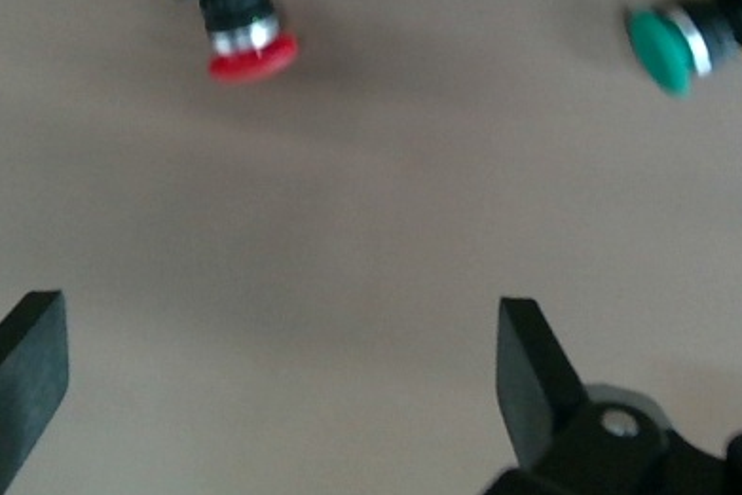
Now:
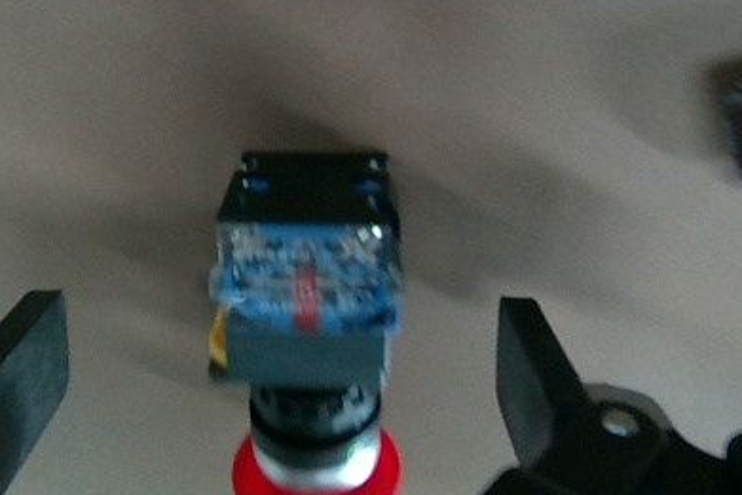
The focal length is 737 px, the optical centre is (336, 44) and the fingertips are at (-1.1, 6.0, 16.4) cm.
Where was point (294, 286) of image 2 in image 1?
out of view
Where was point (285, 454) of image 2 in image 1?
[223, 33]
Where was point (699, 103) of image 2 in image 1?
out of view
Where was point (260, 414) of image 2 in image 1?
[206, 16]
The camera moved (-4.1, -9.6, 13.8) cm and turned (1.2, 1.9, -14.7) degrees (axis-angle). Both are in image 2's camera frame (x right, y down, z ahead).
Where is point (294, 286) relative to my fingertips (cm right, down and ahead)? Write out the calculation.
Same point in image 1: out of view, so can't triangulate
Depth ≈ 13.8 cm
Right of the camera = (x − centre x) × depth / focal length = (294 − 336) × 13.8 / 737 = -0.8 cm
Down from the camera = (y − centre y) × depth / focal length = (286 − 44) × 13.8 / 737 = 4.5 cm
Offset = (right, down, depth) − fingertips = (-0.8, 4.5, 13.8) − (-1.1, 6.0, 16.4) = (0.3, -1.5, -2.6) cm
Would the fingertips close on that exact spot? maybe
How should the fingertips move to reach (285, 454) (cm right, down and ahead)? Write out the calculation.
Same point in image 1: (223, 33)
Lens distortion: small
With the camera's turn undone = (223, 33) rotated by (-1.2, -1.9, 14.7) degrees = (203, 17)
Shift in y = 17 − 454 = -437 px
Pixels from centre = 17 − 44 = -27 px
Depth = (focal length × move down − pixels from centre × move ahead) / shift = (737 × (-9.6) − (-27) × 13.8) / (-437) = (-7075.2 − (-372.6)) / (-437) = -6702.6 / (-437) = 15.3 cm
Right of the camera = (x − centre x) × depth / focal length = (285 − 336) × 15.3 / 737 = -1.1 cm
Down from the camera = (y − centre y) × depth / focal length = (454 − 44) × 15.3 / 737 = 8.5 cm
Offset = (right, down, depth) − fingertips = (-1.1, 8.5, 15.3) − (-1.1, 6.0, 16.4) = (0.0, 2.5, -1.1) cm
Would the fingertips close on that exact spot? no
